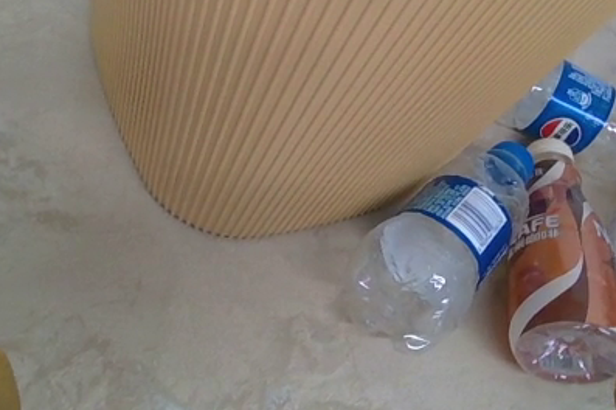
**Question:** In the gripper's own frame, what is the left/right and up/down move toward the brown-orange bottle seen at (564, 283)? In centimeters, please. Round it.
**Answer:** Move the gripper 13 cm to the right and 12 cm down.

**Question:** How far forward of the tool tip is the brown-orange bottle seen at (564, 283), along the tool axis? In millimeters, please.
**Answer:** Looks like 173 mm.

